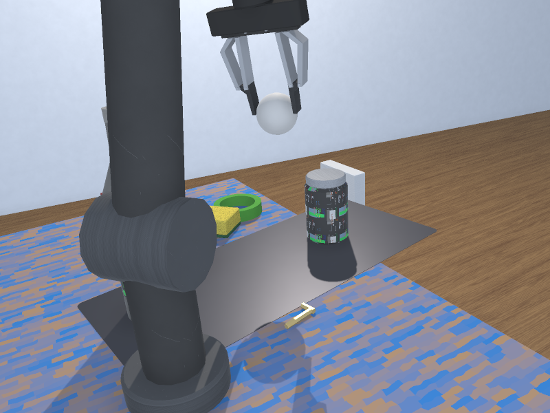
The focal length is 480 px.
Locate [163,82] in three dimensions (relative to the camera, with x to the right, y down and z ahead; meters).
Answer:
(-0.101, -0.112, 0.434)

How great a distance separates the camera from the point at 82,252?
1.534 feet

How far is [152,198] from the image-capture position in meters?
0.448

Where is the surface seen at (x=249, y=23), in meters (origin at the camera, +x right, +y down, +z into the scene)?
(-0.037, -0.262, 0.689)

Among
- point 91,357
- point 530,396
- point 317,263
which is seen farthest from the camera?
point 317,263

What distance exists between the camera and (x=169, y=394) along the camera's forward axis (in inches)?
19.88

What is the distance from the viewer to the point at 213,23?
71.1 cm

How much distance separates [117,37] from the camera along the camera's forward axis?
0.421m

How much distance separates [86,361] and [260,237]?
1.285 ft

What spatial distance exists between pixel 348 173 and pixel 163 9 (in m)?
2.187

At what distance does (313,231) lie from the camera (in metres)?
0.863

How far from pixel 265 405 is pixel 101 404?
0.189 meters

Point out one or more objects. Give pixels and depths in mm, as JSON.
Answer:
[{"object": "jar", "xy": [326, 206], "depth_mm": 832}, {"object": "hex key", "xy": [300, 316], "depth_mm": 662}, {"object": "ball", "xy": [276, 113], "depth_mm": 739}]

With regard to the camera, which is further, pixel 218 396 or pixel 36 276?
pixel 36 276

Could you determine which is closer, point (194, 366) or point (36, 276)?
point (194, 366)

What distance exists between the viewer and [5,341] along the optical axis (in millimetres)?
671

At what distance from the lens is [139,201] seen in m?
0.447
